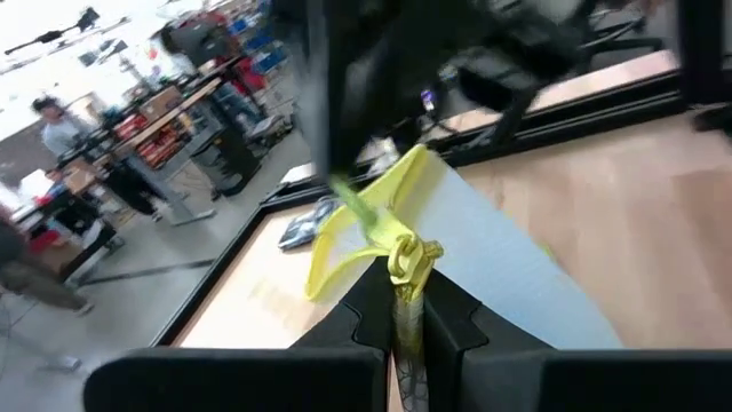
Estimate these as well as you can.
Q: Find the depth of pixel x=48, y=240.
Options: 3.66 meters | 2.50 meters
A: 3.66 meters
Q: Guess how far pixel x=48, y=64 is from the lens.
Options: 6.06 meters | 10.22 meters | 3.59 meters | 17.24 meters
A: 3.59 meters
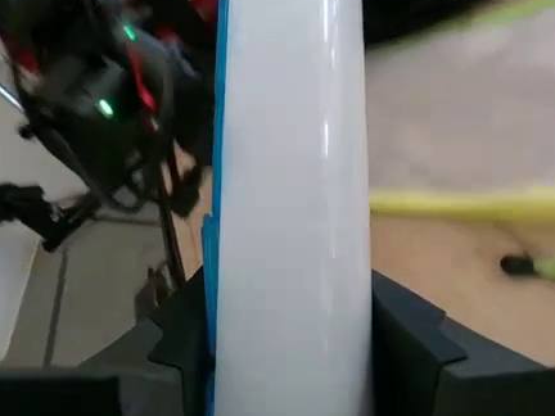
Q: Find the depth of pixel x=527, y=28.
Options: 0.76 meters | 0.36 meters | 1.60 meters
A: 0.36 meters
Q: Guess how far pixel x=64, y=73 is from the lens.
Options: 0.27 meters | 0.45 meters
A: 0.27 meters
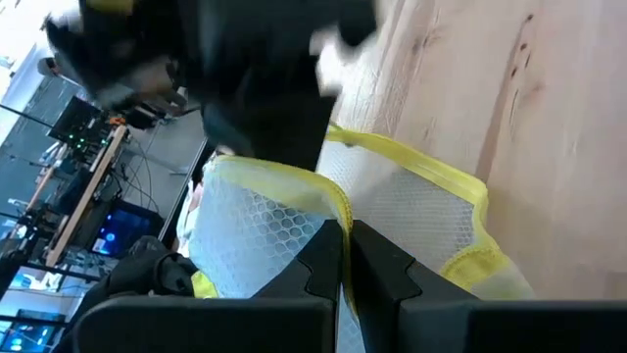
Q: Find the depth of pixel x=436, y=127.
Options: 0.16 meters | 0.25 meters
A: 0.25 meters
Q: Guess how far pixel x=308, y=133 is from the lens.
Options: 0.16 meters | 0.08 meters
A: 0.16 meters
